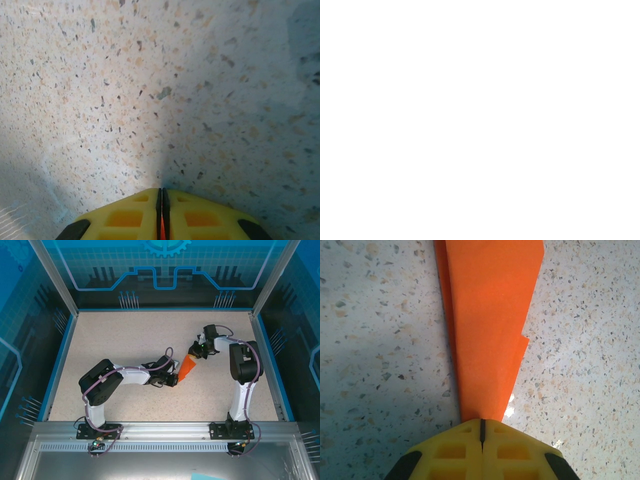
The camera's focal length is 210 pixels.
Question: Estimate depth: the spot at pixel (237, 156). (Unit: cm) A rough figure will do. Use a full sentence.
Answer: The spot at pixel (237, 156) appears at a camera distance of 7cm.

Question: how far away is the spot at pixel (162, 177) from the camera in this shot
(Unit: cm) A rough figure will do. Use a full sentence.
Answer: The range from the camera to the spot at pixel (162, 177) is 9cm.

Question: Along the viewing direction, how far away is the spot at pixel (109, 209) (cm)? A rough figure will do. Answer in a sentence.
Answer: The distance between the camera and the spot at pixel (109, 209) comes out to 7cm.

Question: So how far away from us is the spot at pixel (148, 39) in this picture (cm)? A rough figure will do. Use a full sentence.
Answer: The spot at pixel (148, 39) has a depth from the camera of 7cm.

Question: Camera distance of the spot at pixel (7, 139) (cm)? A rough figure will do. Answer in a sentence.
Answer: The distance between the camera and the spot at pixel (7, 139) comes out to 22cm.

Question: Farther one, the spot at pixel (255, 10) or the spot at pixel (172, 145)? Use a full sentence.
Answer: Between the spot at pixel (172, 145) and the spot at pixel (255, 10), the one that lies farther from the camera is the spot at pixel (172, 145).

